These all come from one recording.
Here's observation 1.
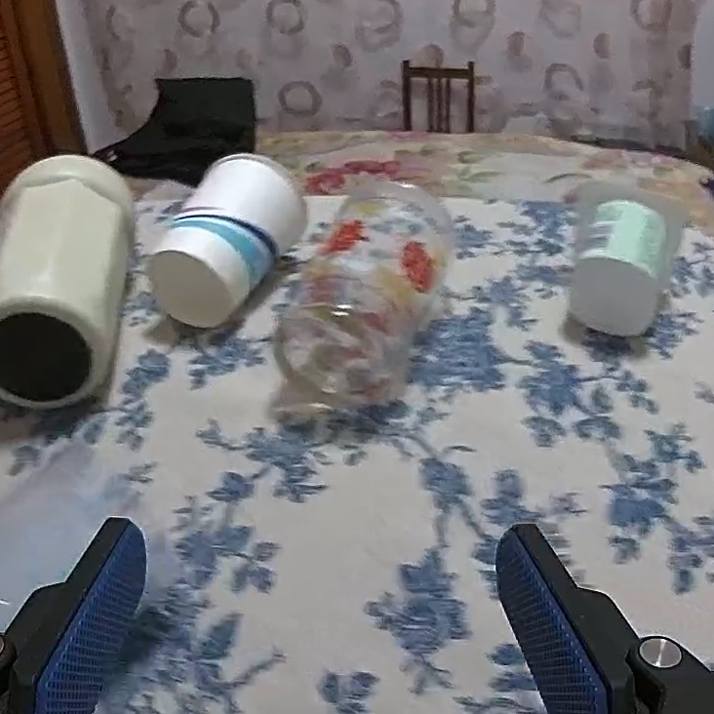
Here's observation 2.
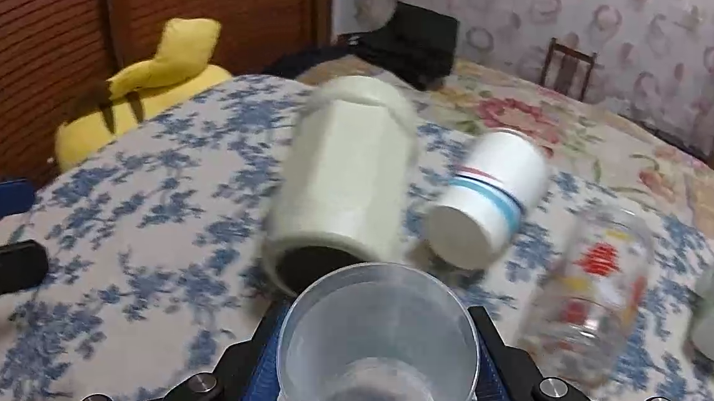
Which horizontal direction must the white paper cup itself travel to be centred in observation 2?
Left
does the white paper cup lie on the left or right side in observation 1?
Left
